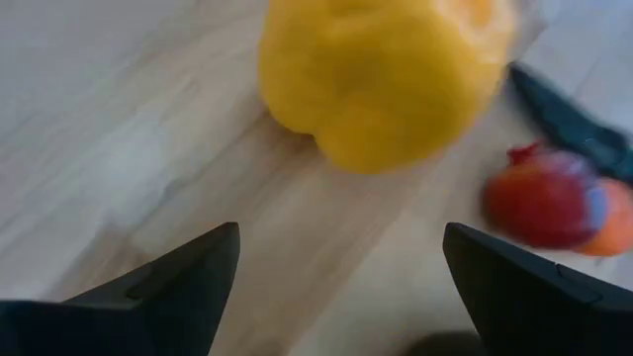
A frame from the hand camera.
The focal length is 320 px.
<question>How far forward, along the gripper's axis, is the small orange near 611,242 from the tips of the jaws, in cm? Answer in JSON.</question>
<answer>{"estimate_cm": 4.3}</answer>
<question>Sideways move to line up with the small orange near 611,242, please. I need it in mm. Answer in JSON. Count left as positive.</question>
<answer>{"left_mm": -137}</answer>
